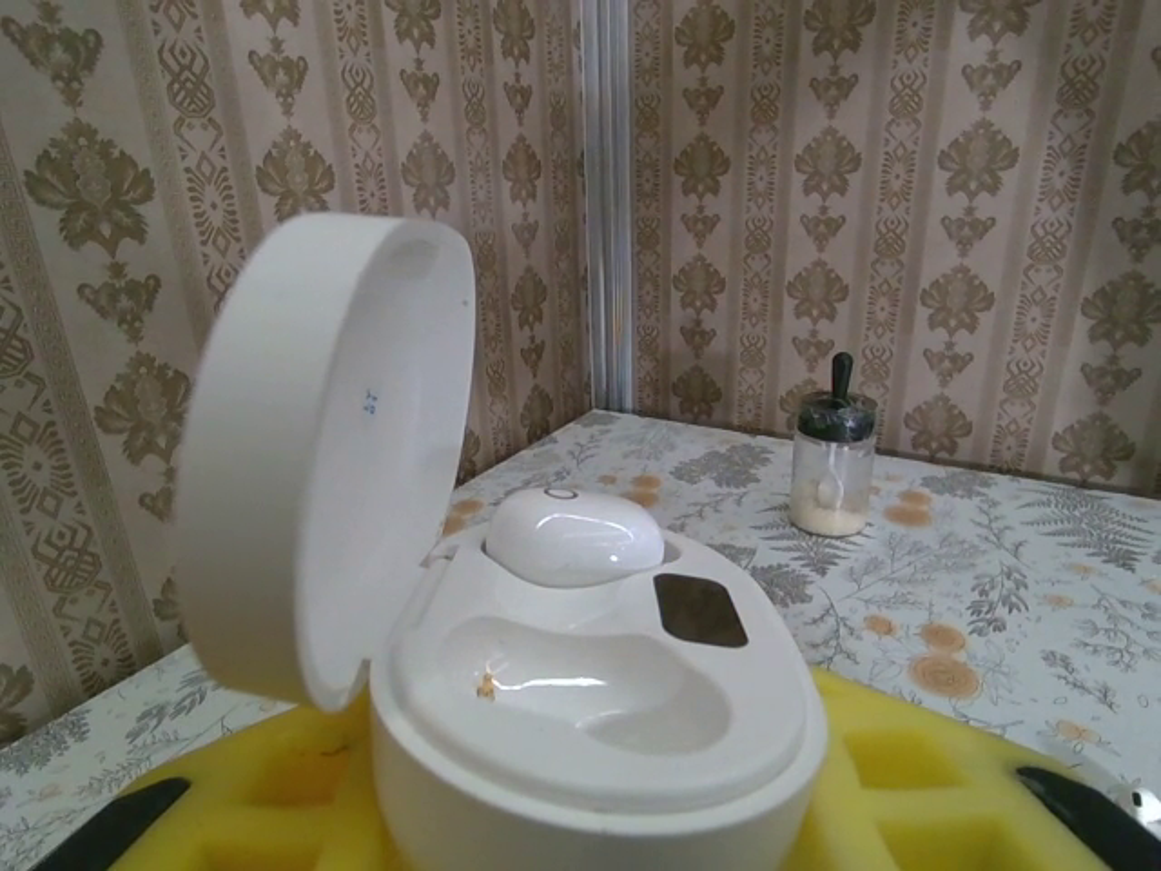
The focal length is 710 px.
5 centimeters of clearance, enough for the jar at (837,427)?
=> No.
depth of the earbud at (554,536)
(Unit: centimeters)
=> That's 7.9 centimeters.
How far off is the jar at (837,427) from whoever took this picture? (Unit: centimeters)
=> It's 55.7 centimeters away.
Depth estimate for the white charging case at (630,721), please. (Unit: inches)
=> Somewhere near 2.3 inches.
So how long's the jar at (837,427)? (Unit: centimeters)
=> 11.6 centimeters end to end.
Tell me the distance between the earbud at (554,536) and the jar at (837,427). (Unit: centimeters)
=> Roughly 52.0 centimeters.
